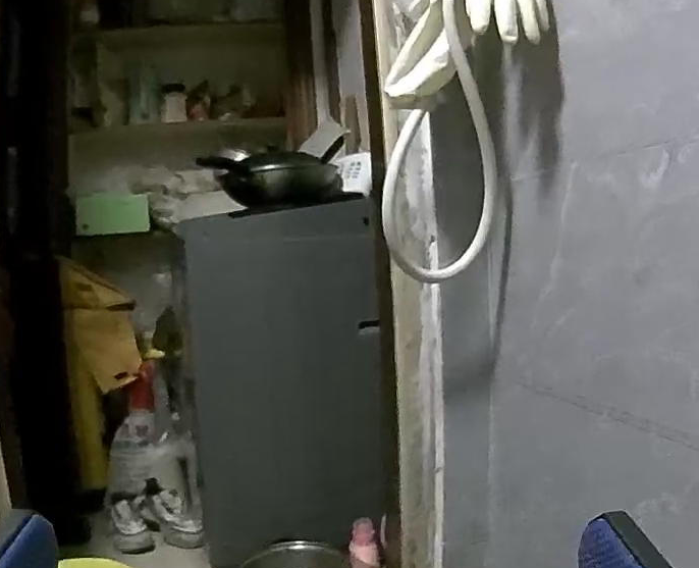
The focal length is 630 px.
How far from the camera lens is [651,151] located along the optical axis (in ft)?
1.927

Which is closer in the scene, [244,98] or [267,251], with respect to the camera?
[267,251]

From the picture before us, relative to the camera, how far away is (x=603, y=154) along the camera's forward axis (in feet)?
2.198

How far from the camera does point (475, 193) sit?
0.959 metres

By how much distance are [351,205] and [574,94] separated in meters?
0.690

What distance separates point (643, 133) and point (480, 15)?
0.794 feet

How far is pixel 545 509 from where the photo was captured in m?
0.822

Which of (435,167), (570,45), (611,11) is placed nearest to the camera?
(611,11)

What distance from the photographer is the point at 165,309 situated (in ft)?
6.284

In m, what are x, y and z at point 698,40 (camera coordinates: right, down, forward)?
(0.330, -0.234, 0.494)

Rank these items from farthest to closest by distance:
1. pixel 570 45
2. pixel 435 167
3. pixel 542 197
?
pixel 435 167, pixel 542 197, pixel 570 45

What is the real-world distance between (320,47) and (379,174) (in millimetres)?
1228

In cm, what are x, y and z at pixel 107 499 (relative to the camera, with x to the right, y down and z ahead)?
(-72.5, 64.1, 170.5)

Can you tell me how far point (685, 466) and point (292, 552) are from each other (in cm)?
88.1

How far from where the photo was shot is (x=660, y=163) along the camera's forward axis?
1.890 feet

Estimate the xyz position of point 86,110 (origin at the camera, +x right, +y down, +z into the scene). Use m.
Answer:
(-0.913, -0.624, 2.010)

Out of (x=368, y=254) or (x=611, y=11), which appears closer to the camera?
(x=611, y=11)

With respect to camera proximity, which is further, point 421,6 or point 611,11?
point 421,6

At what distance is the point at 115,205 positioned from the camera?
1937 millimetres

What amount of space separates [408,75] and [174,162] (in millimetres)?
1446

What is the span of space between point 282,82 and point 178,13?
473mm

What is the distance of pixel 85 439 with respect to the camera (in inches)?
66.55

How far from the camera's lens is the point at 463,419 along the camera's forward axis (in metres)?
0.984
